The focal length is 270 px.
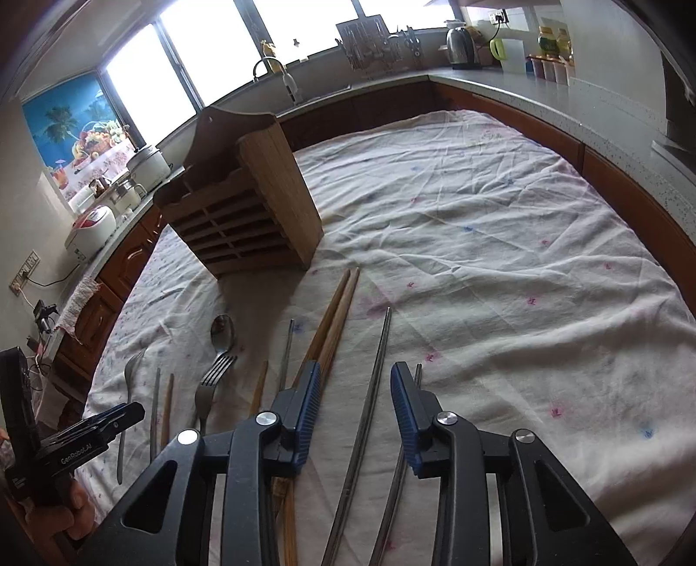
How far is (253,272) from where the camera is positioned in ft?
0.942

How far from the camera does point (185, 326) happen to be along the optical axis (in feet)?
0.892

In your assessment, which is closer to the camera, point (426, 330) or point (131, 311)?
point (426, 330)

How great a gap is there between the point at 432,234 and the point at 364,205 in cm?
10.3

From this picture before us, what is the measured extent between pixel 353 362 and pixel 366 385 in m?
0.020

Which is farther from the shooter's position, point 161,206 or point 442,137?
point 442,137

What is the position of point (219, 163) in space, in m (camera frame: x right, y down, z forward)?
(-0.130, -0.130, 0.211)

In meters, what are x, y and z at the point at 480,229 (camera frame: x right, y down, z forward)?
(0.114, -0.063, 0.218)

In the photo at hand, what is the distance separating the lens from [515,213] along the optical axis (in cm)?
21.6

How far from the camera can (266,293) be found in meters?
0.258

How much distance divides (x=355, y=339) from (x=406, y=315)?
0.041 metres

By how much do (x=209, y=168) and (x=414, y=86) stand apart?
3.614ft

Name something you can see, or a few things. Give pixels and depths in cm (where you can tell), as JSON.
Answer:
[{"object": "spoon", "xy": [223, 330], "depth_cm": 22.6}, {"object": "holder", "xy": [247, 209], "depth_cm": 21.3}, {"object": "long metal chopstick", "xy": [376, 370], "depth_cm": 17.1}, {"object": "kettle", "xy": [460, 42]}, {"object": "sink tap", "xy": [291, 85], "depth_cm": 116.1}]

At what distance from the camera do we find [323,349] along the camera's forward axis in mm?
191

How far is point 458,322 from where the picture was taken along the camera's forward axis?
17.2 centimetres

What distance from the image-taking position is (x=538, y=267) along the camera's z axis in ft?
0.565

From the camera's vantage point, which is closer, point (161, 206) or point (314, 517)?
point (314, 517)

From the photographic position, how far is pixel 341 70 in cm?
117.3
